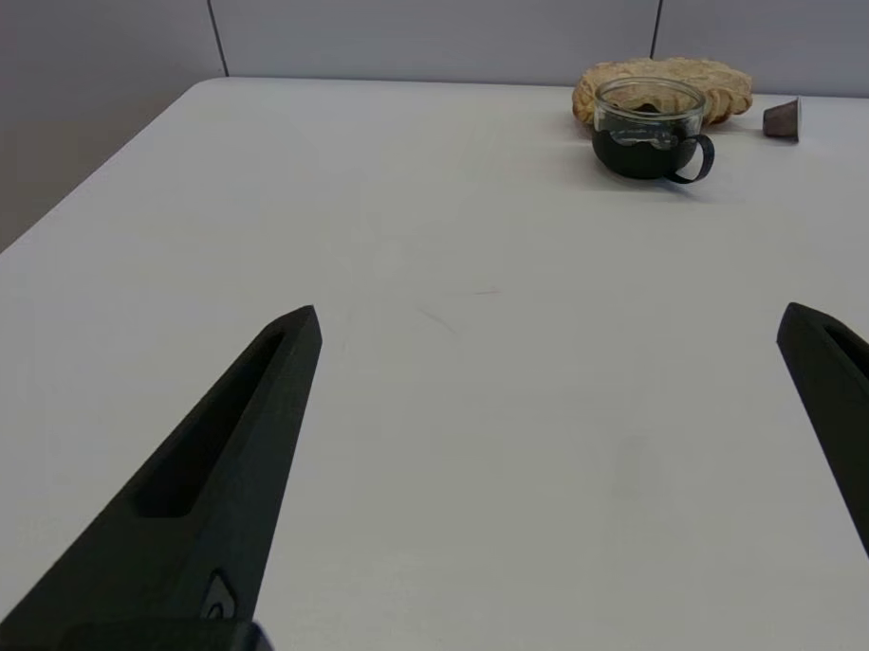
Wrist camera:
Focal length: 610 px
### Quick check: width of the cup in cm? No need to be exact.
7 cm

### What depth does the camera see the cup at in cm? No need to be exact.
41 cm

